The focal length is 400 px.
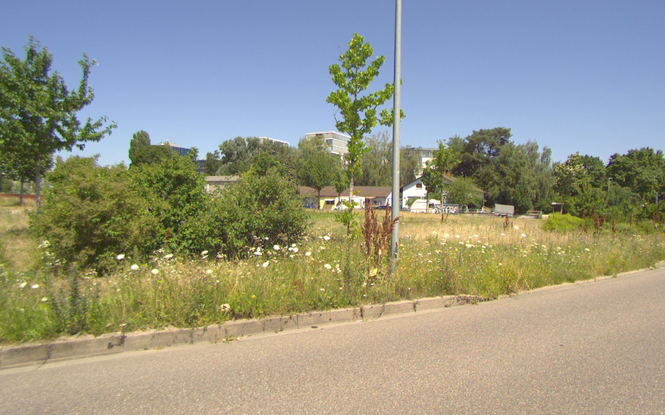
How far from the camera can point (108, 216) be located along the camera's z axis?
6.58 m

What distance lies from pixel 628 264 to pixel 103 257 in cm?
1288

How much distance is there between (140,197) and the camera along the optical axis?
8.30m

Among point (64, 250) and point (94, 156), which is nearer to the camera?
point (64, 250)

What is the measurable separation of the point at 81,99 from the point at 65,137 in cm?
134

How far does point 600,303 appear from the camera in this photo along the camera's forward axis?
6.86 metres

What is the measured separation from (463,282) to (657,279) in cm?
566

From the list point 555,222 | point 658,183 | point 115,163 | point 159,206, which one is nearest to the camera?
point 159,206

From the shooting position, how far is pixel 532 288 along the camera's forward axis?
809 cm

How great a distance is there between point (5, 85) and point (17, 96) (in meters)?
0.39

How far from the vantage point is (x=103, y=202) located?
6183 millimetres

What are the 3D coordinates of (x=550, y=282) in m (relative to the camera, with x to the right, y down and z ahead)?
(4.55, 1.50, 8.58)

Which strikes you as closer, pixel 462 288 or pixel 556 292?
pixel 462 288

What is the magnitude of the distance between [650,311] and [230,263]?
22.6ft

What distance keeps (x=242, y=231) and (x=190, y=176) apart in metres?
1.61

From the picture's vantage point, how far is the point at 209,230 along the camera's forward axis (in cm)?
770

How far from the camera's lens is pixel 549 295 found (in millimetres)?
7392

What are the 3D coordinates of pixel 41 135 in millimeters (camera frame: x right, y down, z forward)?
(-8888, -2115, 12018)

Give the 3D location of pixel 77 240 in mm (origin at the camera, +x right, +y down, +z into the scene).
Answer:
(-4112, 508, 6345)

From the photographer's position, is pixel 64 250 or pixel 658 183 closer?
pixel 64 250

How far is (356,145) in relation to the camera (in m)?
10.2

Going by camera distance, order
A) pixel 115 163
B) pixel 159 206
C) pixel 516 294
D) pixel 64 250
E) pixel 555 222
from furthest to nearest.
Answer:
pixel 555 222
pixel 115 163
pixel 159 206
pixel 516 294
pixel 64 250

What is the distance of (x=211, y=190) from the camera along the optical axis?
7795mm
